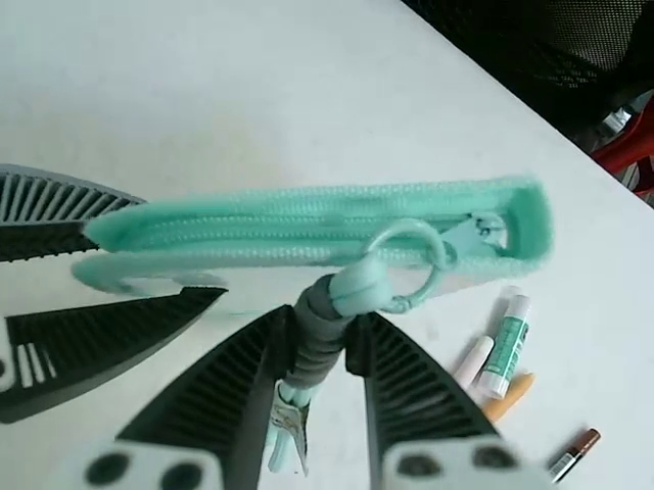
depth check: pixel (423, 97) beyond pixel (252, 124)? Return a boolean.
true
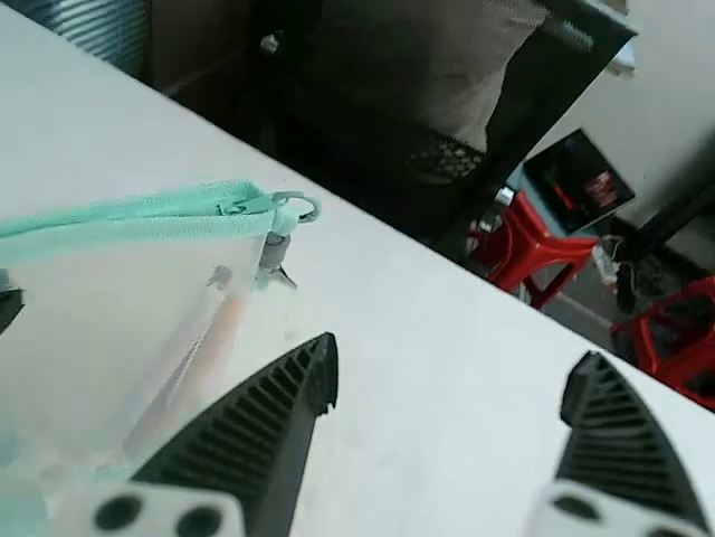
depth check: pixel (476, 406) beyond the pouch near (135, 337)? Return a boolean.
true
